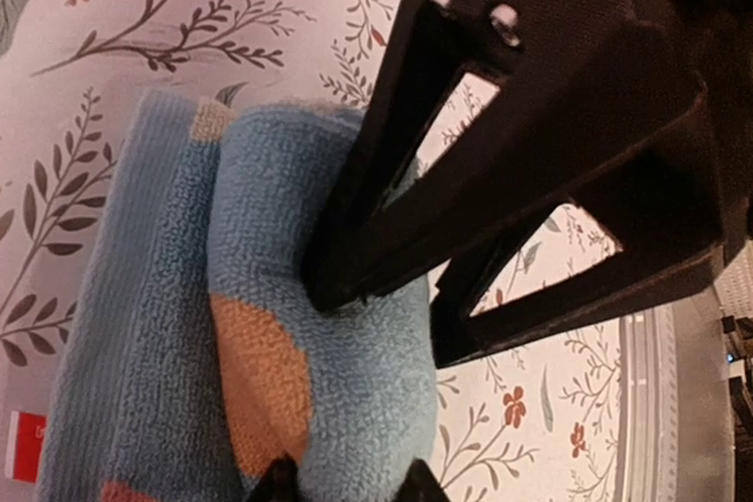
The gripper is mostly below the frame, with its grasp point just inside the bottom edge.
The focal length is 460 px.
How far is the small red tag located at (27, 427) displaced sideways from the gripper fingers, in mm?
With respect to the gripper tips, the lateral displacement of the small red tag located at (27, 427) is 70 mm to the left.
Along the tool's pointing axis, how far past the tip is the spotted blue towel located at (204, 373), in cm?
The forward offset of the spotted blue towel located at (204, 373) from the gripper's fingertips along the approach axis is 1.0 cm.
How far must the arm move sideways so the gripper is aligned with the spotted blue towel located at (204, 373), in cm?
The side offset from the fingertips to the spotted blue towel located at (204, 373) works out to 3.1 cm to the left.
